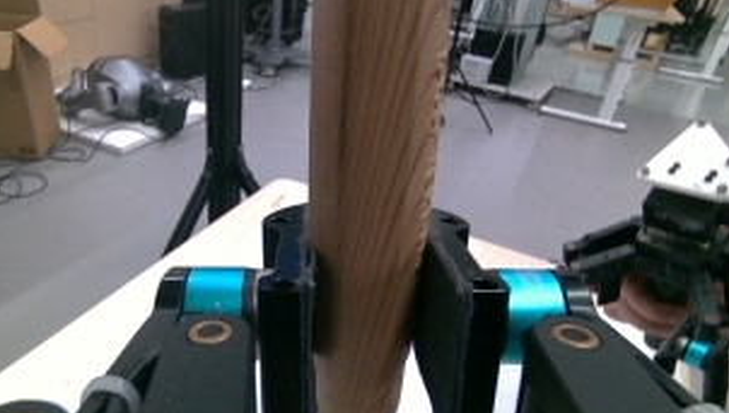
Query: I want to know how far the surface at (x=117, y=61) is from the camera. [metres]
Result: 2.40 m
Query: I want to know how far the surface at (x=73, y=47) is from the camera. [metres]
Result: 2.62 m
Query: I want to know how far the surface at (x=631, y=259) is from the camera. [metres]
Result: 0.40 m
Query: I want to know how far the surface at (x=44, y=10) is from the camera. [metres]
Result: 2.42 m
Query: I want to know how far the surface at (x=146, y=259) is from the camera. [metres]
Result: 1.58 m
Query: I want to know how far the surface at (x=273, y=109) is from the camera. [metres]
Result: 2.89 m
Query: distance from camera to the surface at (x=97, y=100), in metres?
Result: 2.33 m
